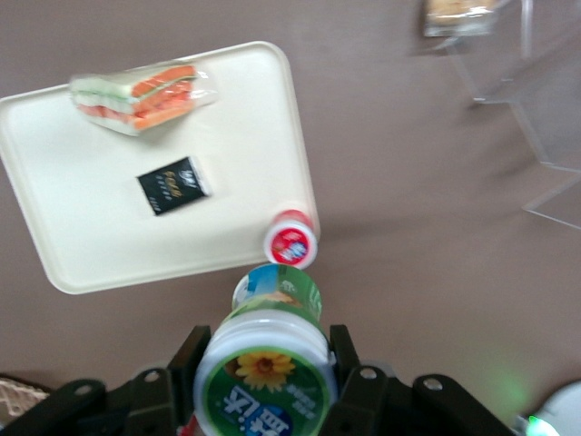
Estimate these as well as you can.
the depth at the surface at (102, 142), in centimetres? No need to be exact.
44
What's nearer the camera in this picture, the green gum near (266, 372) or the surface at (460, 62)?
green gum near (266, 372)
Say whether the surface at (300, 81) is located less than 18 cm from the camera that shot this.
no
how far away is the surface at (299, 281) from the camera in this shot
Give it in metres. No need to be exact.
0.18
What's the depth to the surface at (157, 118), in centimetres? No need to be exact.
37
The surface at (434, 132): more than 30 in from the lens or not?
no
